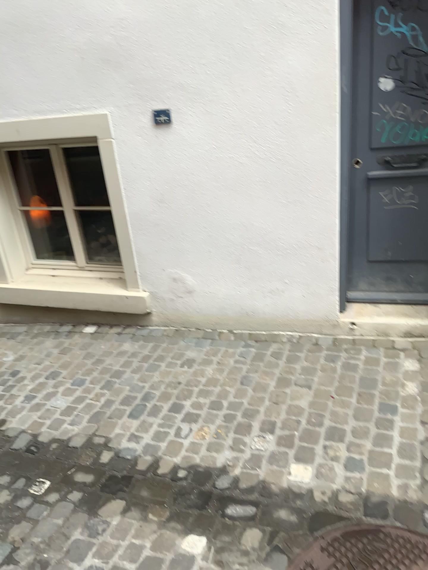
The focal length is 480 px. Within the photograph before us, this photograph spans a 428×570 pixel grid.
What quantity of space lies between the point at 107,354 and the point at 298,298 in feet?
4.33

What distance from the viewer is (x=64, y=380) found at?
2.96 m

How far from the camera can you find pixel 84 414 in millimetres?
2631

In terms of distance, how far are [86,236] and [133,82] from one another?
1.54 metres

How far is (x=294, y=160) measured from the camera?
2549 mm

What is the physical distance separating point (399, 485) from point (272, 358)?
41.7 inches

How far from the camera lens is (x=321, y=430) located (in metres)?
2.26

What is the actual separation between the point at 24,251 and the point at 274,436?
2531mm

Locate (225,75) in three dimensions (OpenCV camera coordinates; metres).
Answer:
(0.06, -1.06, 2.49)

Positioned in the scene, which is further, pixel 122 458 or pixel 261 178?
pixel 261 178

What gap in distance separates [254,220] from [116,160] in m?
0.93

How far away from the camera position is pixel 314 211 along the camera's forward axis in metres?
2.62

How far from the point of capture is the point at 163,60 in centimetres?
256

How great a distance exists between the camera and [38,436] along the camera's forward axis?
252 cm

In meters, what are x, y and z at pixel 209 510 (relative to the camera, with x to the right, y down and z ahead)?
(-0.01, 0.95, 1.95)

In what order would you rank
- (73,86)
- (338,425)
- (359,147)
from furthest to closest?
(73,86) > (359,147) > (338,425)

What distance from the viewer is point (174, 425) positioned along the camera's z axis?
96.2 inches

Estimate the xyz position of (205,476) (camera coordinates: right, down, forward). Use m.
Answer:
(-0.04, 0.88, 2.12)

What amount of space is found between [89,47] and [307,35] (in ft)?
4.01

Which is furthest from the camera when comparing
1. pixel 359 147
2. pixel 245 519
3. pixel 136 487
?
pixel 359 147

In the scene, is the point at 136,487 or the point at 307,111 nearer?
the point at 136,487

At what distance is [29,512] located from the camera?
2.05 m
